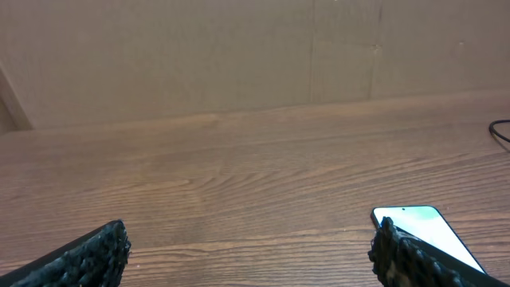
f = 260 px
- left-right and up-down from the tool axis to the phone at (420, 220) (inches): right: 7.3, down: 5.2
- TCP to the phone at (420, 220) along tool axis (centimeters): 15.1
